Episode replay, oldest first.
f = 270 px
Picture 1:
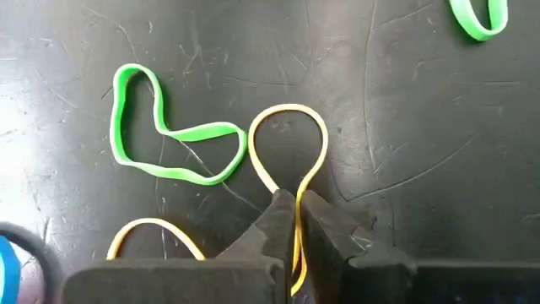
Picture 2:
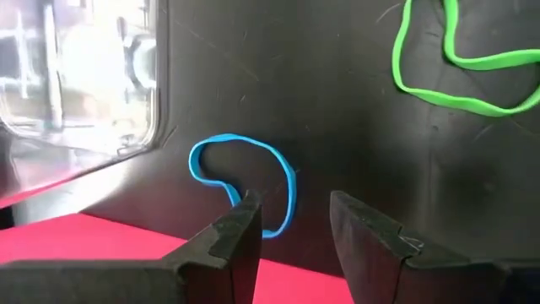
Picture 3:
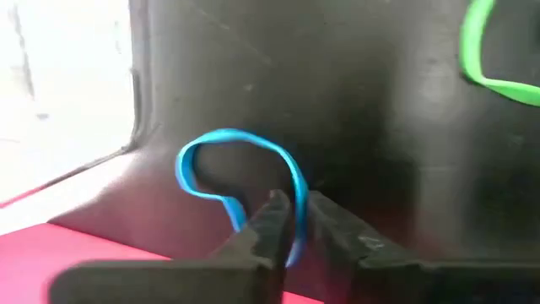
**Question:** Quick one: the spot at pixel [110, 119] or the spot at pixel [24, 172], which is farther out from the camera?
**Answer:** The spot at pixel [24, 172].

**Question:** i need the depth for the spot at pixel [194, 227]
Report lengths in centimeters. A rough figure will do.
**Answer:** 14 cm.

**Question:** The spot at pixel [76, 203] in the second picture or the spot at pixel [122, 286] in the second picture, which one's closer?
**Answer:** The spot at pixel [122, 286] in the second picture.

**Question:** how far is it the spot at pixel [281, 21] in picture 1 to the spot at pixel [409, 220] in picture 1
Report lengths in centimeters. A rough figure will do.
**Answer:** 9 cm.

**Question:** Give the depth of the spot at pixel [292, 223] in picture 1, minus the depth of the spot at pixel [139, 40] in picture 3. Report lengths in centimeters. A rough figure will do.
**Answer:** -4 cm.

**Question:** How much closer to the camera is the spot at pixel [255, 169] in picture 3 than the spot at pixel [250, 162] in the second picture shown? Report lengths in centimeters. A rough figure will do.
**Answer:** 3 cm.

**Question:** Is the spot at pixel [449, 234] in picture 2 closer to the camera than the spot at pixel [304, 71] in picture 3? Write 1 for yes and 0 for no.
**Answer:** 0

